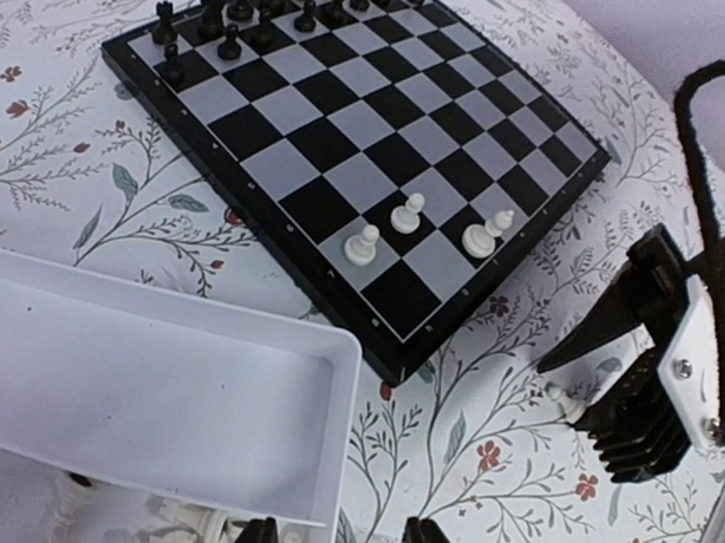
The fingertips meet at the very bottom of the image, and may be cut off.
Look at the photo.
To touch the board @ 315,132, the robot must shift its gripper 1 inch left, 2 inches up and 8 inches forward.
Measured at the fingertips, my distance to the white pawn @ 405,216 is 7 inches.
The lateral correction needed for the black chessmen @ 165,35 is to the left.
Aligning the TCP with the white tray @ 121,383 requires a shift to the left.
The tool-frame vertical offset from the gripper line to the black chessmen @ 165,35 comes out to 5 inches up.
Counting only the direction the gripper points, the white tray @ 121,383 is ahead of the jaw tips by 4 inches.
